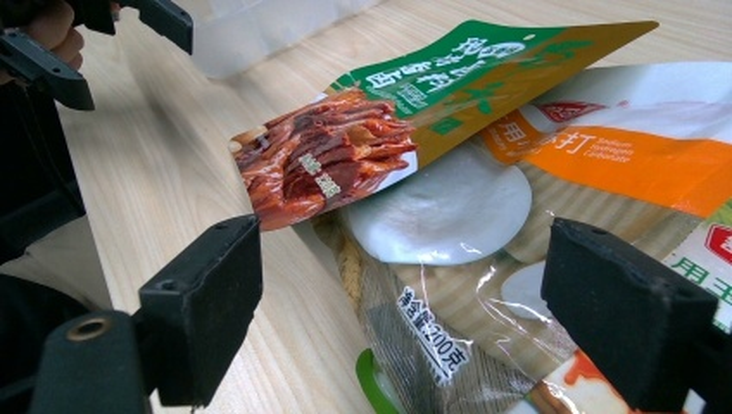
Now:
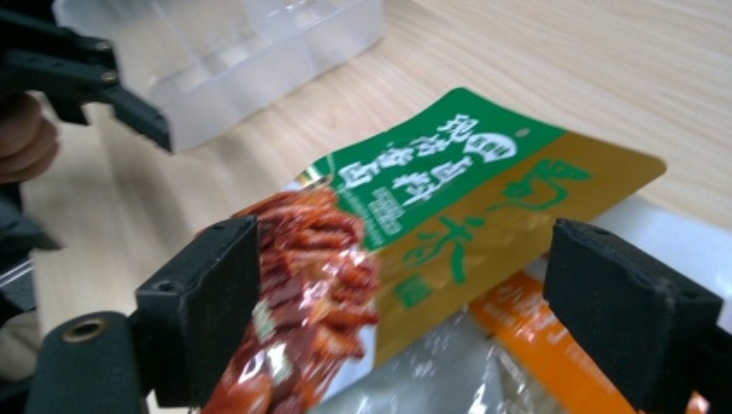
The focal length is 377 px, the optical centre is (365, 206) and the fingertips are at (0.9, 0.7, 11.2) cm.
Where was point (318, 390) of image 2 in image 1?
[369, 189]
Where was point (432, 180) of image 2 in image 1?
[451, 76]
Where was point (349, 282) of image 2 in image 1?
[386, 134]
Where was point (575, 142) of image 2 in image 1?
[577, 30]
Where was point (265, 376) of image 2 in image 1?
[317, 196]
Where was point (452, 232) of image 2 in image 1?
[475, 94]
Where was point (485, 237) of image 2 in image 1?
[506, 89]
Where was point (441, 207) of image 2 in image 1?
[462, 86]
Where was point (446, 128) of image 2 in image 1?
[459, 48]
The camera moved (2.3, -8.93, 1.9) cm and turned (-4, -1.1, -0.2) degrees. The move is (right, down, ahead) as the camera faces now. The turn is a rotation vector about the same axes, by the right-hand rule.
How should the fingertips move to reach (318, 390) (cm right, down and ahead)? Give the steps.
Match in image 1: (369, 189)
Lens distortion: small
Corrected for the turn = (369, 189) rotated by (4, 1.1, 0.2) degrees = (376, 163)
Parallax in y = 163 - 390 = -227 px
Pixels from centre = 163 - 206 = -43 px
Depth = (focal length · move down - pixels from centre · move ahead) / parallax = (377 · (-8.93) - (-43) · 1.9) / (-227) = (-3366.61 - (-81.7)) / (-227) = -3284.91 / (-227) = 14.5 cm
Right of the camera = (x - centre x) · depth / focal length = (318 - 365) · 14.5 / 377 = -1.8 cm
Down from the camera = (y - centre y) · depth / focal length = (390 - 206) · 14.5 / 377 = 7.1 cm
Offset = (right, down, depth) - fingertips = (-1.8, 7.1, 14.5) - (0.9, 0.7, 11.2) = (-2.7, 6.4, 3.3) cm
Is that point where the fingertips would close? no
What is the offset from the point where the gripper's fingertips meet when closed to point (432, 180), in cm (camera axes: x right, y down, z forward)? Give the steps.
Match in image 1: (451, 76)
Lens distortion: small
Corrected for the turn = (451, 76) rotated by (4, 1.1, 0.2) degrees = (462, 45)
Parallax in y = 45 - 180 = -135 px
Pixels from centre = 45 - 206 = -161 px
Depth = (focal length · move down - pixels from centre · move ahead) / parallax = (377 · (-8.93) - (-161) · 1.9) / (-135) = (-3366.61 - (-305.9)) / (-135) = -3060.71 / (-135) = 22.7 cm
Right of the camera = (x - centre x) · depth / focal length = (432 - 365) · 22.7 / 377 = 4.0 cm
Down from the camera = (y - centre y) · depth / focal length = (180 - 206) · 22.7 / 377 = -1.6 cm
Offset = (right, down, depth) - fingertips = (4.0, -1.6, 22.7) - (0.9, 0.7, 11.2) = (3.1, -2.3, 11.5) cm
Is that point where the fingertips would close? no
